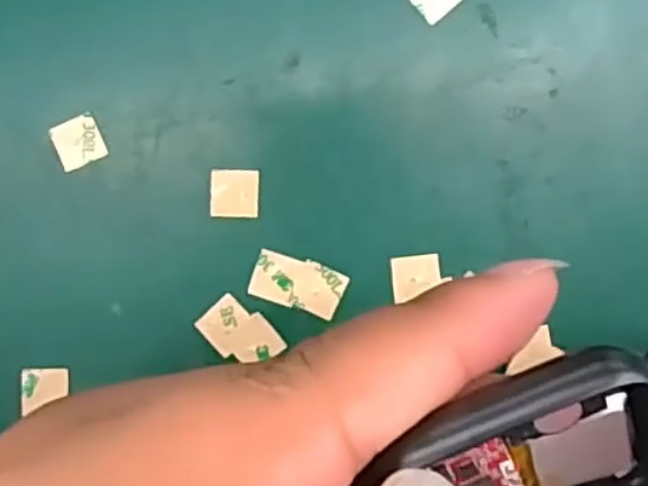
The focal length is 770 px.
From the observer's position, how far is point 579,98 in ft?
0.82

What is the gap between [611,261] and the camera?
255 millimetres

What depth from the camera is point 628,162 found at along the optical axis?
9.94 inches

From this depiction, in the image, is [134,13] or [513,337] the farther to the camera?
[134,13]

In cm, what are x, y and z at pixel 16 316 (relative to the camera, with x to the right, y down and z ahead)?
(-10.1, 2.4, 24.7)

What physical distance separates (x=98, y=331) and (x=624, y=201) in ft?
0.57

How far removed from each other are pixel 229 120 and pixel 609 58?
0.12m

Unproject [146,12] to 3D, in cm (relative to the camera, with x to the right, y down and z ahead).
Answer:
(-5.8, -7.5, 23.8)

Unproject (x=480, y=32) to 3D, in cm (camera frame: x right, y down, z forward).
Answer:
(5.0, -6.8, 24.6)

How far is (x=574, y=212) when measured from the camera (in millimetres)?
254

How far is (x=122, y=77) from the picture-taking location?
24.1cm

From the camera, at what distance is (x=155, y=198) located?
24.5 cm

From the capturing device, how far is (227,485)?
0.330 ft

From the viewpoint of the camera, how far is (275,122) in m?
0.24

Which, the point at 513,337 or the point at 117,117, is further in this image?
the point at 117,117

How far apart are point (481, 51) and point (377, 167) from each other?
0.05 m

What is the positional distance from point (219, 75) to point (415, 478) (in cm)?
16.3

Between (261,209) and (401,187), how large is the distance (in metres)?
0.05

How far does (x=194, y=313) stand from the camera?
0.25 meters
